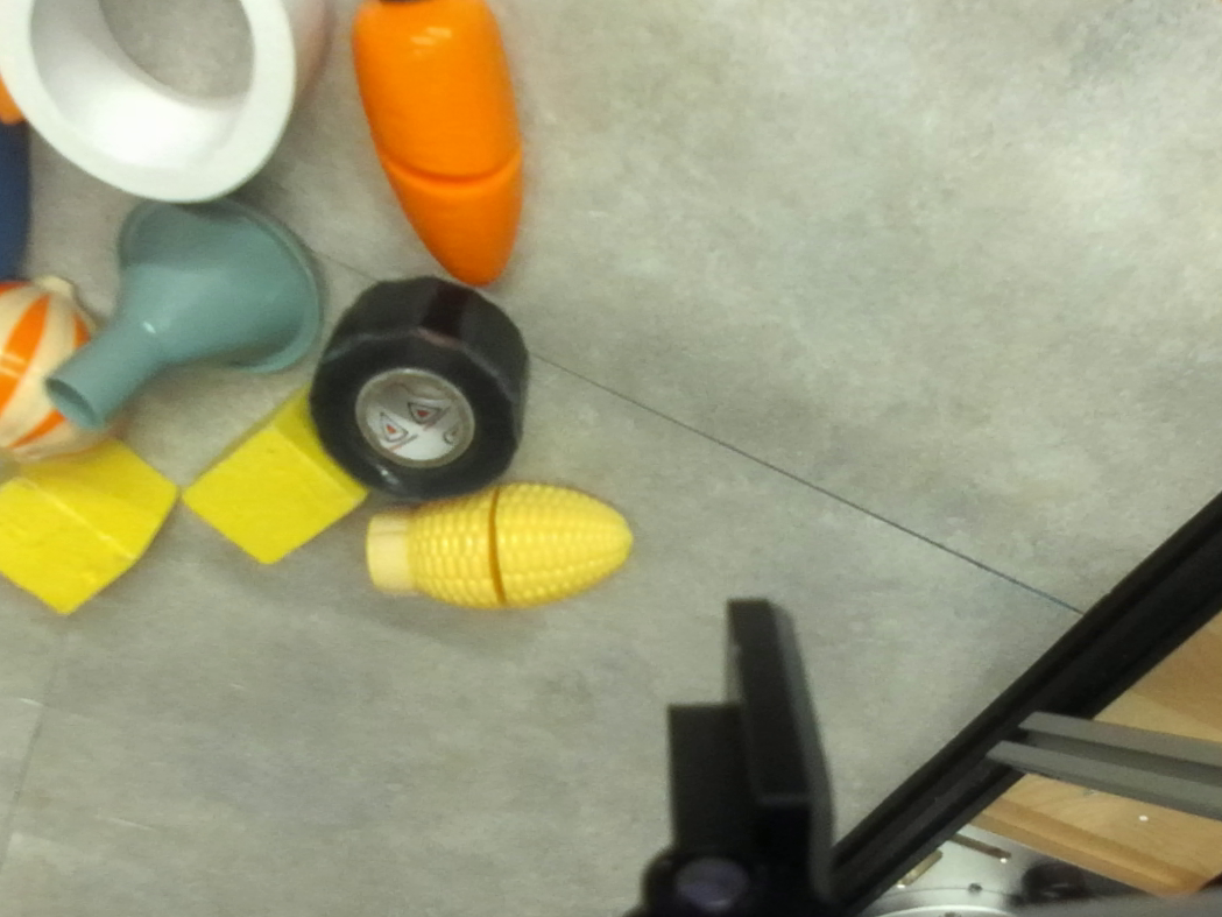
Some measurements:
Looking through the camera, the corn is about 14 in away.
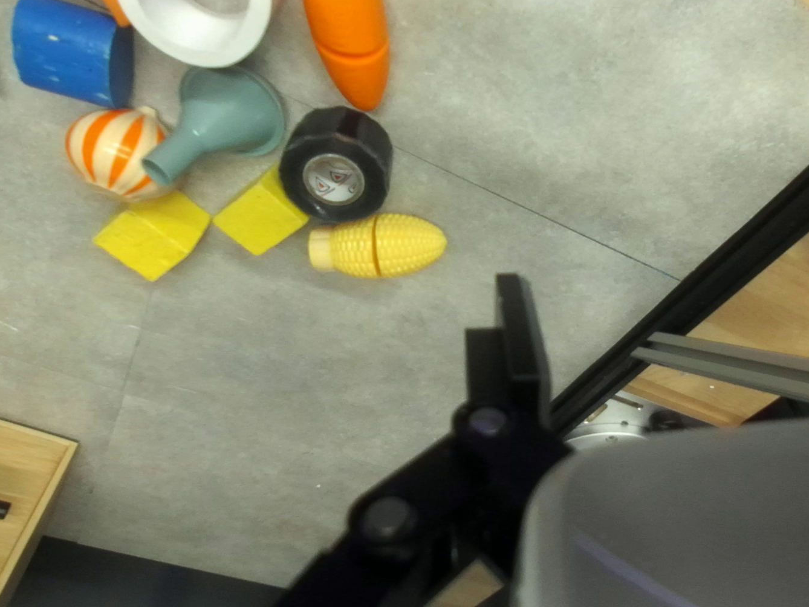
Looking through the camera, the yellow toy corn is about 14 in away.
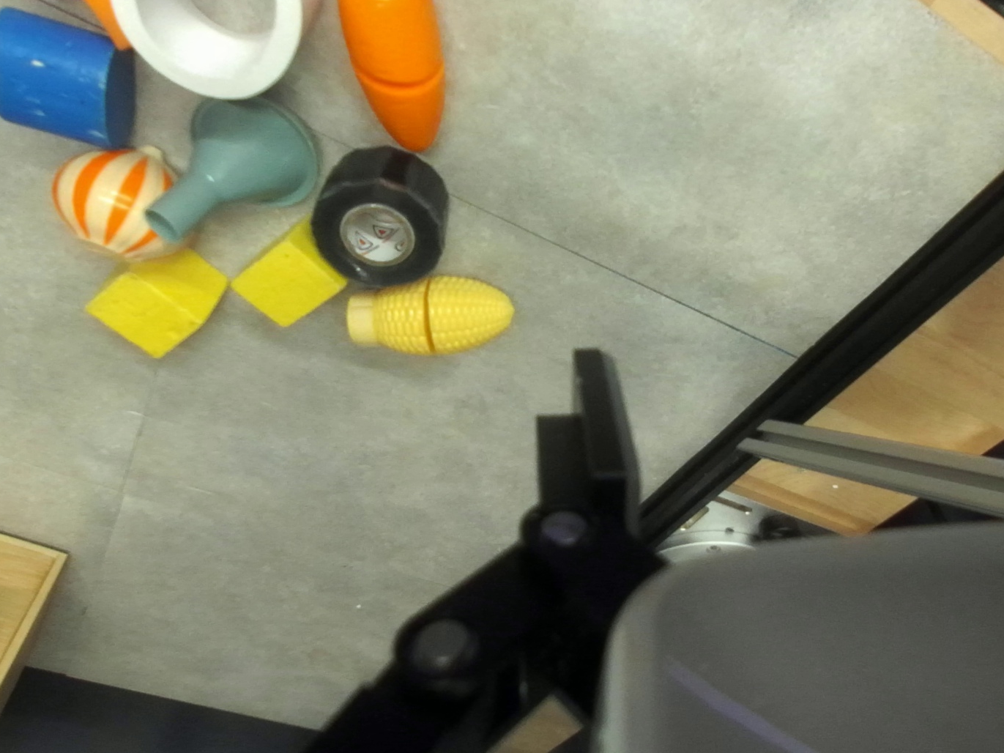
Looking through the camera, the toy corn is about 14 in away.
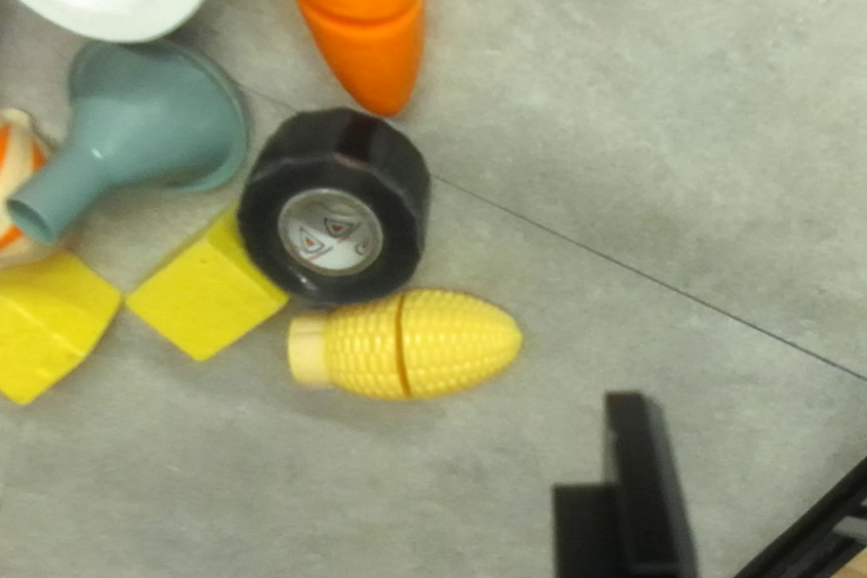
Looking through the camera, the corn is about 14 in away.
